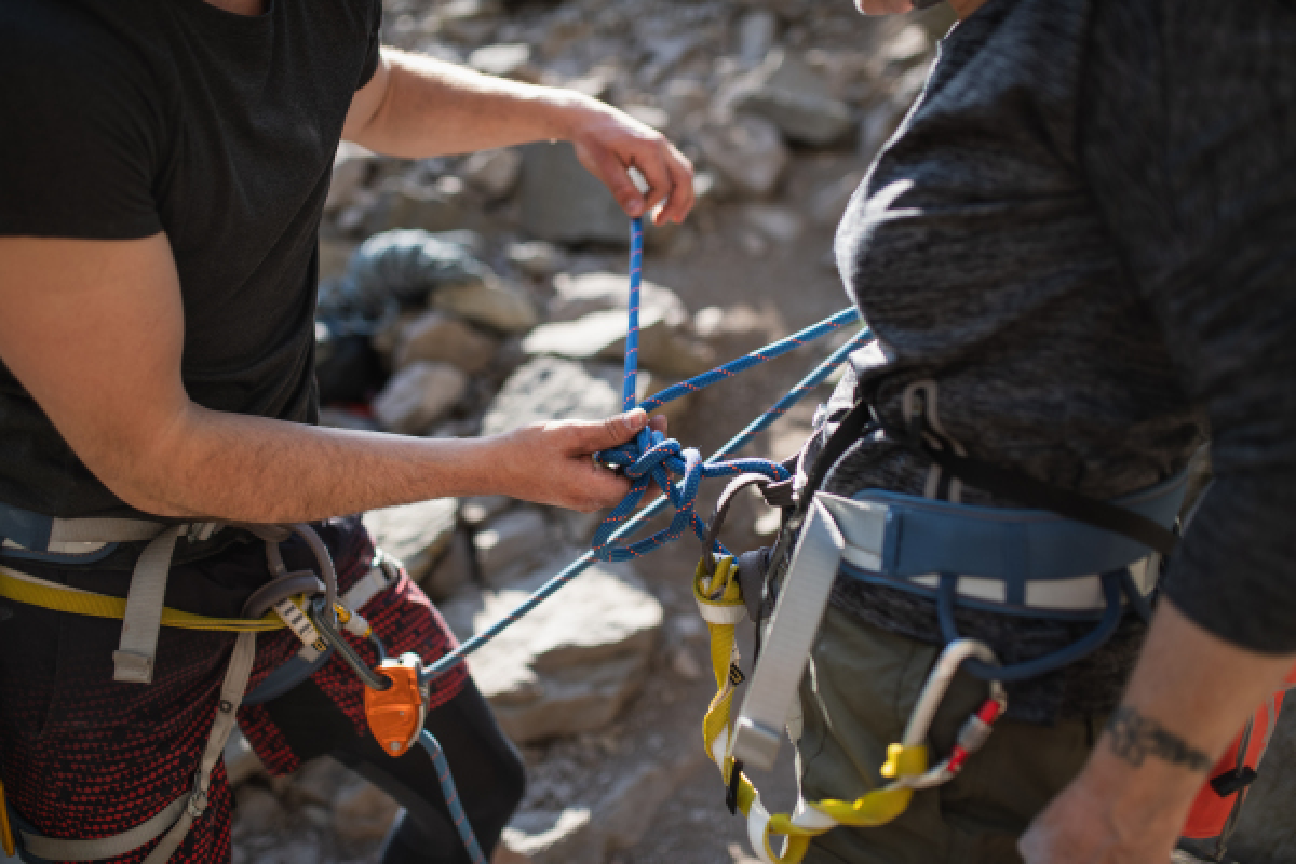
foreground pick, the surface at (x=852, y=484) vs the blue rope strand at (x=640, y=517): surface at (x=852, y=484)
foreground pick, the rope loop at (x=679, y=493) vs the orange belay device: rope loop
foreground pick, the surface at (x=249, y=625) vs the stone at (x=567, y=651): surface at (x=249, y=625)
